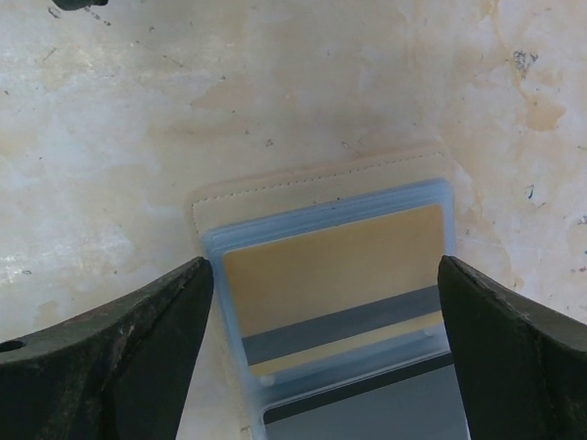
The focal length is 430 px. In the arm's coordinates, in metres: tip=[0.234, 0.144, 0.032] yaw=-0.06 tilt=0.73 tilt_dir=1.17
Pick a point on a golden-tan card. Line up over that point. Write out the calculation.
Golden-tan card: pixel (332, 263)
Where the gripper would land: (317, 256)
Gap right in the picture ≈ 0.006 m
Gap up in the picture ≈ -0.003 m
Picture right, in the arm's axes = (cos(yaw), sin(yaw)) = (cos(-0.06), sin(-0.06)) = (0.998, -0.060)
Picture up, in the arm's axes = (-sin(yaw), cos(yaw)) = (0.060, 0.998)
Move = gap right × picture right + gap up × picture up = 0.006 × (0.998, -0.060) + (-0.003) × (0.060, 0.998) = (0.006, -0.003) m
Target = tip + move = (0.234, 0.144) + (0.006, -0.003) = (0.240, 0.141) m
Distance to move = √(0.006² + (-0.003)²) = 0.007 m
Lined up to begin with (within 0.02 m)? 0.007 < 0.02, so yes
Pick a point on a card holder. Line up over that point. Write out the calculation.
Card holder: pixel (313, 199)
Where the gripper would land: (317, 256)
Gap right in the picture ≈ 0.001 m
Gap up in the picture ≈ 0.020 m
Picture right, in the arm's axes = (cos(yaw), sin(yaw)) = (cos(-0.06), sin(-0.06)) = (0.998, -0.060)
Picture up, in the arm's axes = (-sin(yaw), cos(yaw)) = (0.060, 0.998)
Move = gap right × picture right + gap up × picture up = 0.001 × (0.998, -0.060) + 0.020 × (0.060, 0.998) = (0.002, 0.020) m
Target = tip + move = (0.234, 0.144) + (0.002, 0.020) = (0.236, 0.164) m
Distance to move = √(0.002² + 0.020²) = 0.02010 m
Lined up to begin with (within 0.02 m)? 0.02010 ≥ 0.02, so no
